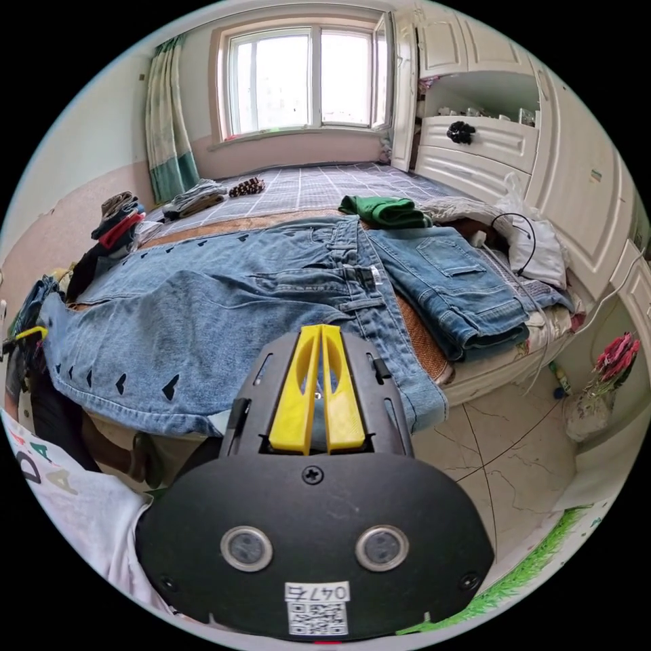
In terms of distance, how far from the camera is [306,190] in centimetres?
104.1

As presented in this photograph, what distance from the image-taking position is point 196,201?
873 millimetres

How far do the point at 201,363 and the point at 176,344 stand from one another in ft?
0.299

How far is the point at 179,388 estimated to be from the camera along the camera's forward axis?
0.230 meters

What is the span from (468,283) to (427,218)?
357mm

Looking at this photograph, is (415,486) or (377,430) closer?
(415,486)

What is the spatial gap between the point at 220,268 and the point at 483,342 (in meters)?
0.642

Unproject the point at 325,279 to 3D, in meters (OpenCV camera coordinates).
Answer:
(-0.005, -0.100, 0.370)

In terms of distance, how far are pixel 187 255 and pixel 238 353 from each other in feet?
1.766

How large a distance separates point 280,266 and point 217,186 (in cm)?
115.1

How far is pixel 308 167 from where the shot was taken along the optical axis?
1.840 meters

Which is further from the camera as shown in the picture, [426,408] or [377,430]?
[426,408]

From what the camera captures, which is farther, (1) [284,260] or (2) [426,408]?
(1) [284,260]

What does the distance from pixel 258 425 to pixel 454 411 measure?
1.078 meters

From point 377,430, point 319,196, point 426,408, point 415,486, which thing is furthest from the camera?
point 319,196

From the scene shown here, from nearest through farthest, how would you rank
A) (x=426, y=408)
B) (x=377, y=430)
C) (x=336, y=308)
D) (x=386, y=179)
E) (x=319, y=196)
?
1. (x=377, y=430)
2. (x=426, y=408)
3. (x=336, y=308)
4. (x=319, y=196)
5. (x=386, y=179)

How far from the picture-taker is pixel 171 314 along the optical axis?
0.986 ft

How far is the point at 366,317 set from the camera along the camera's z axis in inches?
12.98

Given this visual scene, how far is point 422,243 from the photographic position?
507 millimetres

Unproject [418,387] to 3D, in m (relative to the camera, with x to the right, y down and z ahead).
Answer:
(0.124, 0.080, 0.239)

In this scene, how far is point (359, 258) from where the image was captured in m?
0.470

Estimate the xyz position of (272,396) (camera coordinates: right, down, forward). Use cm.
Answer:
(-2.3, 2.7, 7.4)

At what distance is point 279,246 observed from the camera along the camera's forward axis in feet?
1.729
